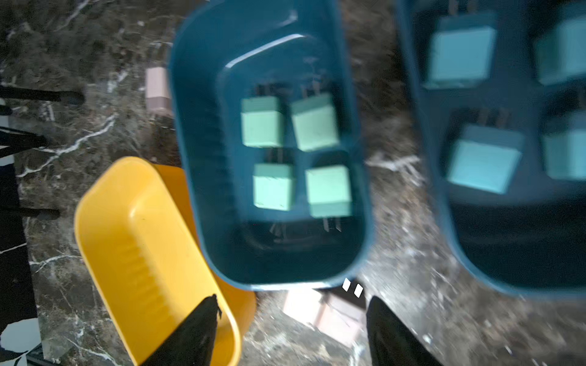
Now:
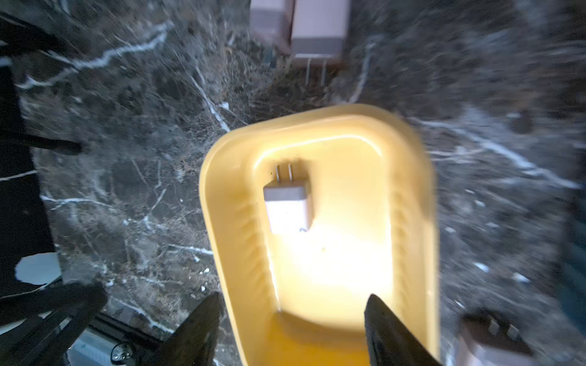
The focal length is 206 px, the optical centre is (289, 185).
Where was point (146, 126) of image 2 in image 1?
hidden
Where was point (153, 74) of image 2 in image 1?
[107, 148]
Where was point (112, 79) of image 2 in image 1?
[81, 157]
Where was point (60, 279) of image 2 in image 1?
[40, 344]
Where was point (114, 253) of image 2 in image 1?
[84, 301]
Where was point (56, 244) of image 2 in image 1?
[37, 305]
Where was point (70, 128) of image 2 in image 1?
[53, 199]
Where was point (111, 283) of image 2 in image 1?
[81, 333]
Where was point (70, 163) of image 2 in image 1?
[51, 227]
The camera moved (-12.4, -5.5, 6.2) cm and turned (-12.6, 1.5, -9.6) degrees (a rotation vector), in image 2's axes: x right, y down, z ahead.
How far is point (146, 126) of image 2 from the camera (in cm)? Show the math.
Same point in image 1: hidden, so can't triangulate
Estimated depth ~ 24.9 cm
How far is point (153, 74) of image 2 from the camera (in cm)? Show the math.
Same point in image 1: (107, 148)
Lens distortion: small, but non-square pixels can throw off triangulation
Estimated depth ~ 23.0 cm
